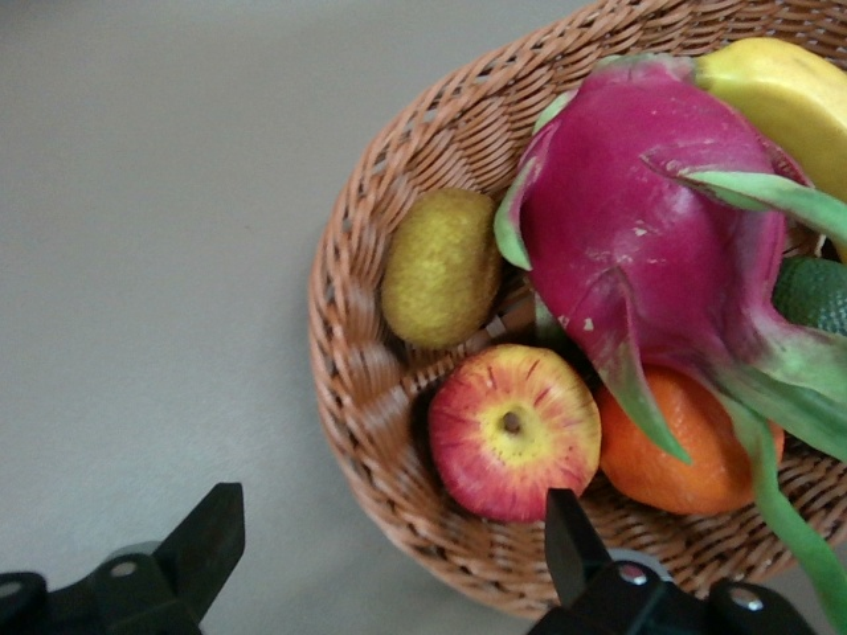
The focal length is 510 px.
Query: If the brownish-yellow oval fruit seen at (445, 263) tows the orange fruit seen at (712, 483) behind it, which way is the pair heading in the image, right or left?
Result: left
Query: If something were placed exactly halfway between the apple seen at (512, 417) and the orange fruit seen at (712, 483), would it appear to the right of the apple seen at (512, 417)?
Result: yes
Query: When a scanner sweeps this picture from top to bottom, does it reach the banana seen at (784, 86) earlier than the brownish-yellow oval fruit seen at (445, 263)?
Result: yes
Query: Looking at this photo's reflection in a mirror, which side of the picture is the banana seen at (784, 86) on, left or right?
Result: left
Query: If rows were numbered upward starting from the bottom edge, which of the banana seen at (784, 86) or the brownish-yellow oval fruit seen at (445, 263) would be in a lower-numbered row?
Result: the brownish-yellow oval fruit
